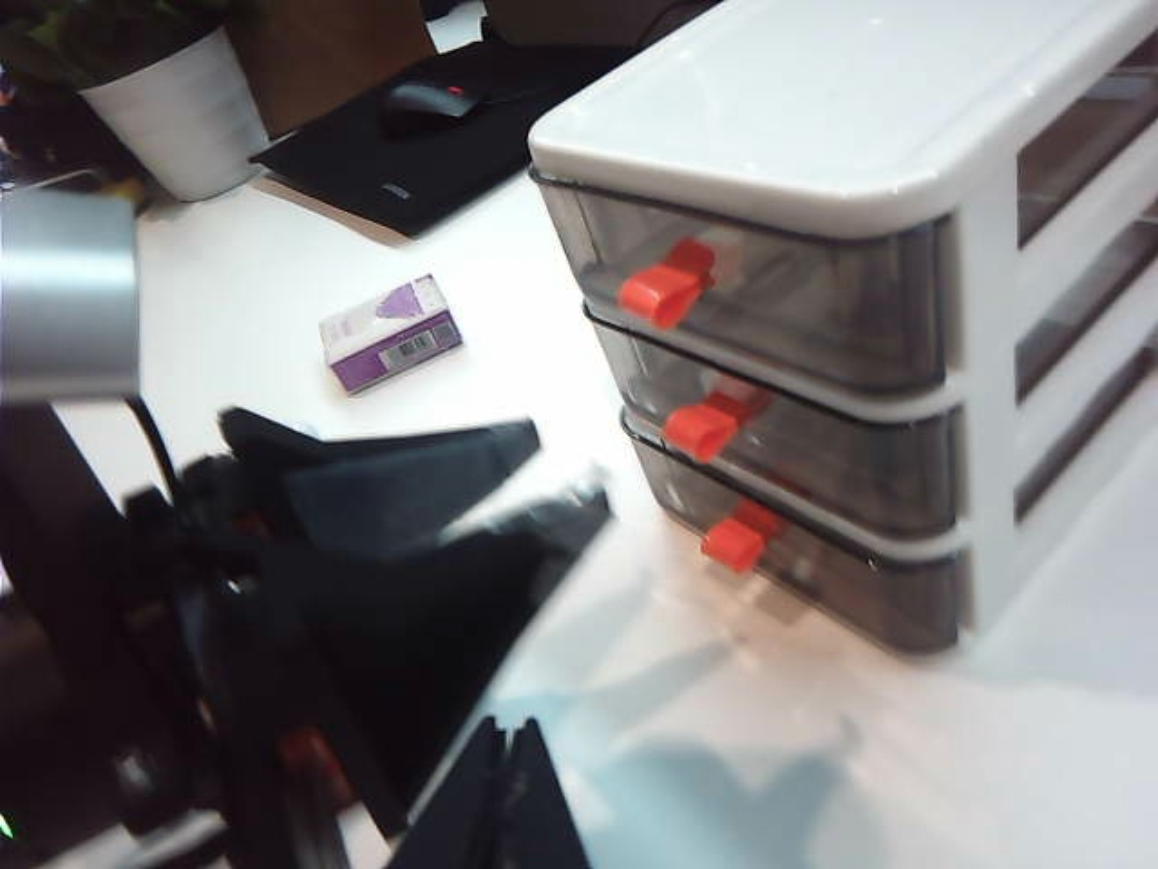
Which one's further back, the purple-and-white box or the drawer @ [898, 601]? purple-and-white box
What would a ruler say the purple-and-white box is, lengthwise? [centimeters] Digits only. 7.3
